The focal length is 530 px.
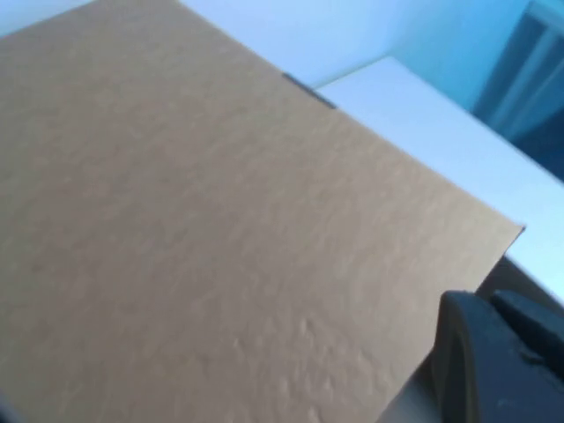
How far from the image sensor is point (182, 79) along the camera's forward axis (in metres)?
0.376

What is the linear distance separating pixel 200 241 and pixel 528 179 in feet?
1.867

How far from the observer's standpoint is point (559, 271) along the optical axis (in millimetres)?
625

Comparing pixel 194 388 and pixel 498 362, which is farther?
pixel 194 388

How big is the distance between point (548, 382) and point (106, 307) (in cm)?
22.4

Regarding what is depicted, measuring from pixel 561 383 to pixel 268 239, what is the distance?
231 mm

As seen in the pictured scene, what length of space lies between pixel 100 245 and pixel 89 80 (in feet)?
0.440

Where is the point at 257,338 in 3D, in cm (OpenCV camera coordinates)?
(-0.9, 6.0, 26.8)

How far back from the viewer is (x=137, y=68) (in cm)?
37.5

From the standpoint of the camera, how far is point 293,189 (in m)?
0.331

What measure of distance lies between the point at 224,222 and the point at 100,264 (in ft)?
0.234

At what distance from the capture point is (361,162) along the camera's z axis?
1.167 feet

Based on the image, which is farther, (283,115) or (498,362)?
(283,115)

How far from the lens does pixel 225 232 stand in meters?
0.303

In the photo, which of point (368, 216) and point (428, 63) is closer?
point (368, 216)

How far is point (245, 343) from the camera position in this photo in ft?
0.872

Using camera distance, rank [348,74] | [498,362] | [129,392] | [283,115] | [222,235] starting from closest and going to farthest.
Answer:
[498,362] < [129,392] < [222,235] < [283,115] < [348,74]

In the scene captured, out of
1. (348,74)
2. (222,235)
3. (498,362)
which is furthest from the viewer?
(348,74)

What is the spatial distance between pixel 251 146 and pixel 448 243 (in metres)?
0.137

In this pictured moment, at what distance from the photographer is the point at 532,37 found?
3.794 ft

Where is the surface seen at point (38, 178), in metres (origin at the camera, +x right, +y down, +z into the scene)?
(-0.134, -0.023, 0.303)

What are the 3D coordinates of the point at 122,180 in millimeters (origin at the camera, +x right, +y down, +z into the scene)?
(-90, -22, 312)

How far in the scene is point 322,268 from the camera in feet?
0.981
